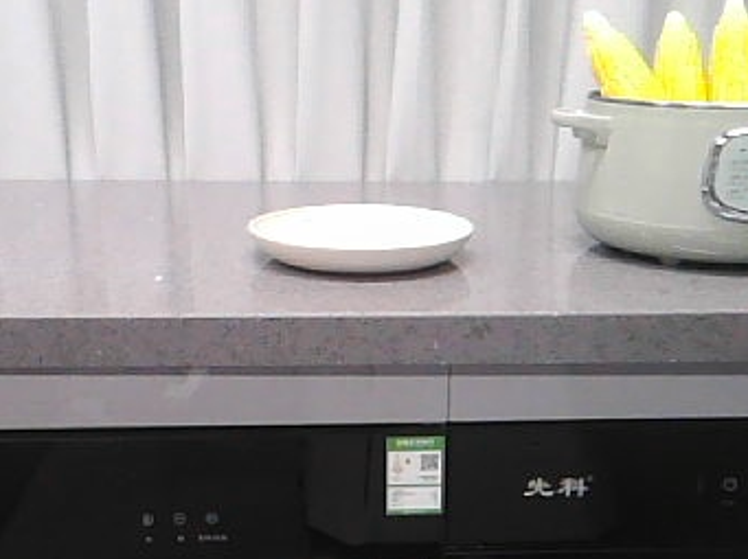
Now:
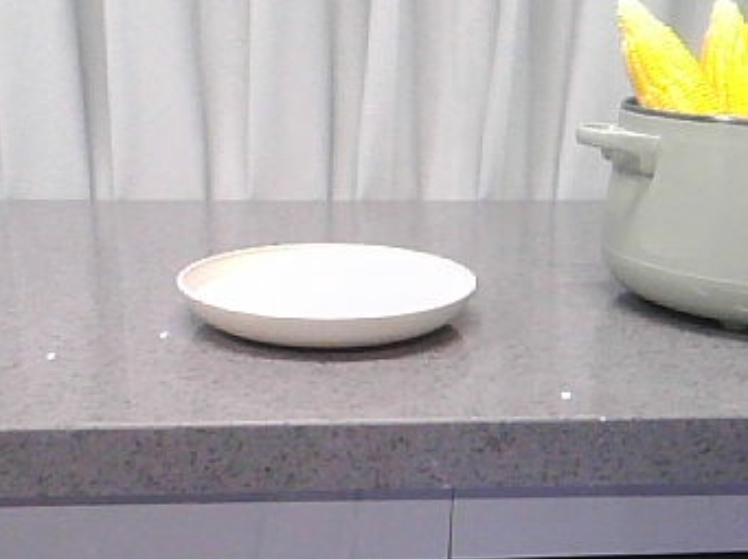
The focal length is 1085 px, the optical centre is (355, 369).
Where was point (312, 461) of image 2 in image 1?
[349, 343]
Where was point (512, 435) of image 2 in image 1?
[490, 325]
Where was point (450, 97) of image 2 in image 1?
[464, 96]
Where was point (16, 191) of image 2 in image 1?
[107, 173]
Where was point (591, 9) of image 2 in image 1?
[581, 23]
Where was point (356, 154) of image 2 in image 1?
[386, 144]
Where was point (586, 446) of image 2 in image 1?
[545, 334]
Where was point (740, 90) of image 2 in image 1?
[683, 84]
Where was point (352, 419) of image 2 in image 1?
[377, 314]
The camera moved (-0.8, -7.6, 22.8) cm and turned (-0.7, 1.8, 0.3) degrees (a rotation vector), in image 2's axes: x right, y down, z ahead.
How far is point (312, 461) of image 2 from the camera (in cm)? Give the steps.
Match in image 1: (349, 343)
Lens distortion: small
Corrected for the turn = (349, 343) rotated by (0.7, -1.8, -0.3) degrees = (315, 330)
Shift in y = 330 - 461 = -131 px
Pixels from centre = 330 - 369 = -39 px
Depth = (focal length · move down - pixels from centre · move ahead) / shift = (1085 · (-7.6) - (-39) · 22.8) / (-131) = (-8246 - (-889.2)) / (-131) = -7356.8 / (-131) = 56.2 cm
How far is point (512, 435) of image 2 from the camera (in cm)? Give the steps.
Match in image 1: (490, 325)
Lens distortion: small
Corrected for the turn = (490, 325) rotated by (0.7, -1.8, -0.3) degrees = (455, 311)
Shift in y = 311 - 435 = -124 px
Pixels from centre = 311 - 369 = -58 px
Depth = (focal length · move down - pixels from centre · move ahead) / shift = (1085 · (-7.6) - (-58) · 22.8) / (-124) = (-8246 - (-1322.4)) / (-124) = -6923.6 / (-124) = 55.8 cm
